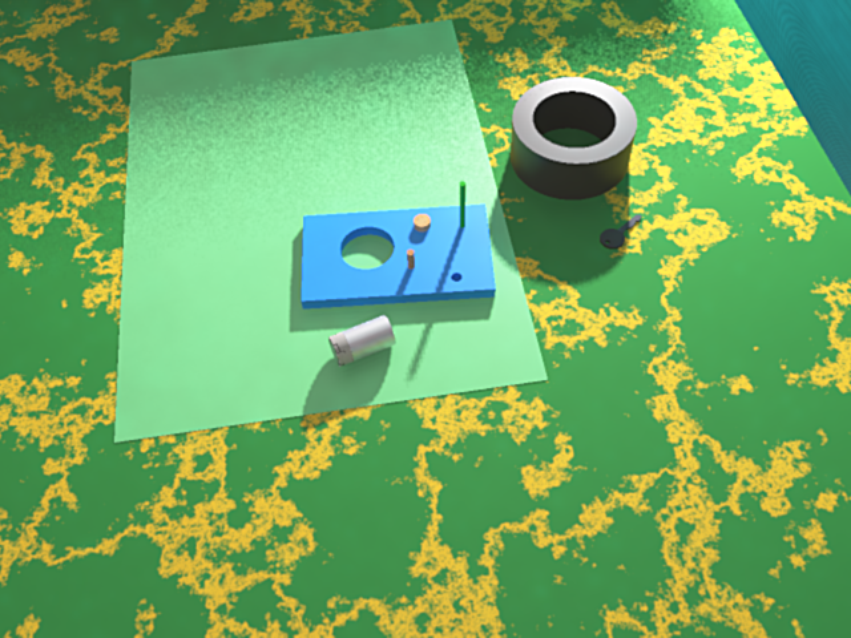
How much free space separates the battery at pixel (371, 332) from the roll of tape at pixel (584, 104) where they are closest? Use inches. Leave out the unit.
8
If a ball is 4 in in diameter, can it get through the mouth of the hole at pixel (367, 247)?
No.
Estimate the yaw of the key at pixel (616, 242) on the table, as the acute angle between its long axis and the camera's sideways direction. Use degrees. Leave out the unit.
52
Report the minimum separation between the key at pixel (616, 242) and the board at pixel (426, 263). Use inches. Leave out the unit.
4
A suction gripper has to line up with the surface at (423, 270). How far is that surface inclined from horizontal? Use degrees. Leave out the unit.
0
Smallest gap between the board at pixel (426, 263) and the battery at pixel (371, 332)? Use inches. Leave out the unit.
1
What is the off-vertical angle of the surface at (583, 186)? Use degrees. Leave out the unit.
0
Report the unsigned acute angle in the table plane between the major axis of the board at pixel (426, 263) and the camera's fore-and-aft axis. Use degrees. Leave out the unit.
89
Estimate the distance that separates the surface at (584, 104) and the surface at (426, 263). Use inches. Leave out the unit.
9
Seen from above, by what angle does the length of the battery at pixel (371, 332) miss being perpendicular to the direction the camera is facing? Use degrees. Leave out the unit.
25
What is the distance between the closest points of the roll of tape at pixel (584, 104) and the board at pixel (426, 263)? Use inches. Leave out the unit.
2
